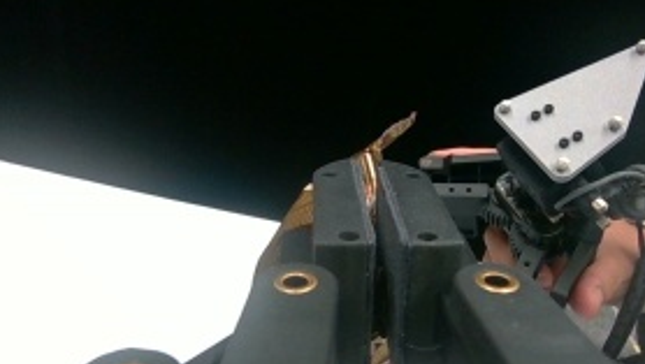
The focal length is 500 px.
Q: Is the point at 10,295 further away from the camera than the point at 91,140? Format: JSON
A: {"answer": false}
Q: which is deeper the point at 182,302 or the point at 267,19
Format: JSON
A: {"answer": "point at 267,19"}
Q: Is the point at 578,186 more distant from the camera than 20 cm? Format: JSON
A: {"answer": true}
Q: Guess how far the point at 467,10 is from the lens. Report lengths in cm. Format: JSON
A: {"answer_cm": 88.9}
